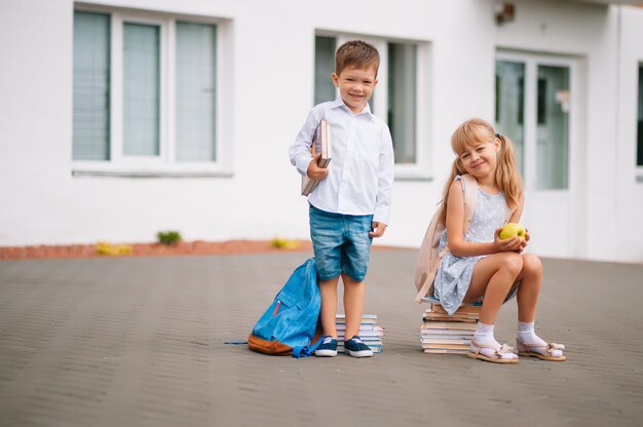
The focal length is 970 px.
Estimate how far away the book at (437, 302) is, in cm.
550.4
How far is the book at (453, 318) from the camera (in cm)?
552.3
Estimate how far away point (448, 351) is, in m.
5.56
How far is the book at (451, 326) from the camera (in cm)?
556.6
